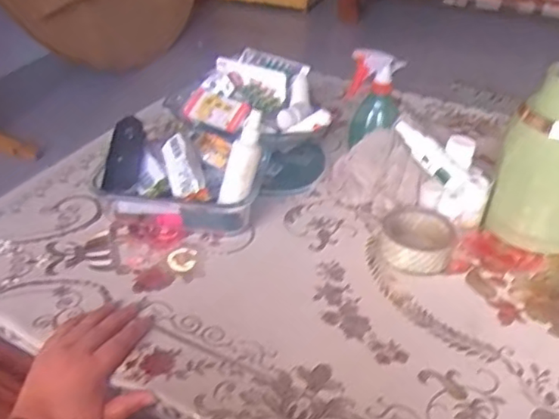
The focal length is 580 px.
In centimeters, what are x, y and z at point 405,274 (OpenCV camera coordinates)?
(15.2, 7.8, 69.5)

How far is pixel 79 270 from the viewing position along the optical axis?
70.3cm

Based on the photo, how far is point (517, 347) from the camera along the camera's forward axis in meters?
0.614

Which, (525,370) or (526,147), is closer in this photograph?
(525,370)

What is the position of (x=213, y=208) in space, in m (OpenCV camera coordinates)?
(-0.083, -0.002, 0.739)

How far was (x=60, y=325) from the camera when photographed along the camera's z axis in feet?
2.025

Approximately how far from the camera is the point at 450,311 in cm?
65.4

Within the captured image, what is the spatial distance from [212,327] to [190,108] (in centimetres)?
39.1

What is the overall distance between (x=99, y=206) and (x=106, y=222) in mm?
40

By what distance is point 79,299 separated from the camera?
0.663 meters

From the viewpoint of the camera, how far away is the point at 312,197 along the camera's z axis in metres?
0.831

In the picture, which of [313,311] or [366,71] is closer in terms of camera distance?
[313,311]

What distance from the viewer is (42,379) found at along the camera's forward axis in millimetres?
556

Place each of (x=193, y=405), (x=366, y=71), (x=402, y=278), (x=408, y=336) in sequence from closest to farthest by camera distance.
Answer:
(x=193, y=405) < (x=408, y=336) < (x=402, y=278) < (x=366, y=71)

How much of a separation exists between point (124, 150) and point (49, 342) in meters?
0.302

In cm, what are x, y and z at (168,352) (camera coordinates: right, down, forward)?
(-11.5, 14.8, 60.7)

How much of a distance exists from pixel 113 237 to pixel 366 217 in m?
0.336

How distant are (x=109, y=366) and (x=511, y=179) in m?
0.525

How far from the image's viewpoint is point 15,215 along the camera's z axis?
781 mm

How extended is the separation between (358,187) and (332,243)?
93mm

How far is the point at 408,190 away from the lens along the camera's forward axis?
0.770 m

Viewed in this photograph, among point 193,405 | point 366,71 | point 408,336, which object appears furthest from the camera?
point 366,71

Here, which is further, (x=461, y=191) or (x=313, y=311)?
(x=461, y=191)
